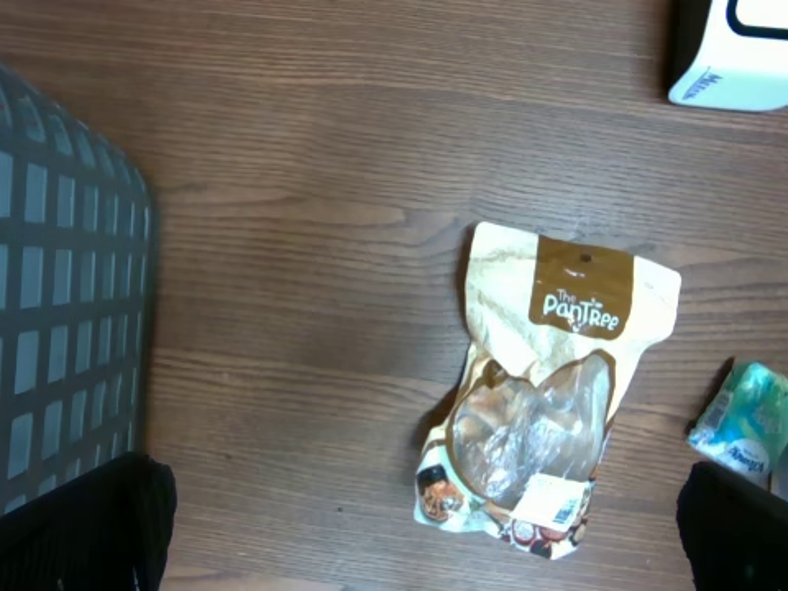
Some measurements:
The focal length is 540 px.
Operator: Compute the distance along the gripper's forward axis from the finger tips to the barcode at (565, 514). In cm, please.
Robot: 19.7cm
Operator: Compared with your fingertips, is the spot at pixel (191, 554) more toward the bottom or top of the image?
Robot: bottom
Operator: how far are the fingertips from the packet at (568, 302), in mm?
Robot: 277mm
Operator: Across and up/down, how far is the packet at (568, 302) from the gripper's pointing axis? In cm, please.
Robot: right 9.8cm and down 8.7cm
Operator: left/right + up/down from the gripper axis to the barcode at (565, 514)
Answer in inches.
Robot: right 4.0in and down 9.0in
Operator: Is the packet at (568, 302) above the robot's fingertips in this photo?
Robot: yes
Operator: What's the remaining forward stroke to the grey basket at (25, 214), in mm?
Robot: 145mm
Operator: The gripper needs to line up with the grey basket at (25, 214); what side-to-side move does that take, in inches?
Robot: left 6.6in
